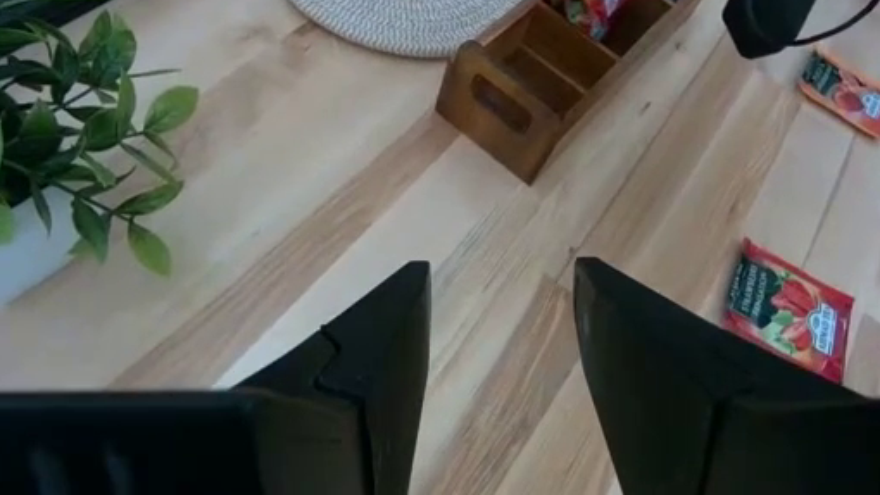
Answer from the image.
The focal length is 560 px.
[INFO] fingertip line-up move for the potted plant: left 17 cm and up 1 cm
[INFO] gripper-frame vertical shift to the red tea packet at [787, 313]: down 13 cm
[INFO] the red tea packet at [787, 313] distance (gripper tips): 29 cm
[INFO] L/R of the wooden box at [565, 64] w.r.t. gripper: right
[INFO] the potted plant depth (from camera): 20 cm
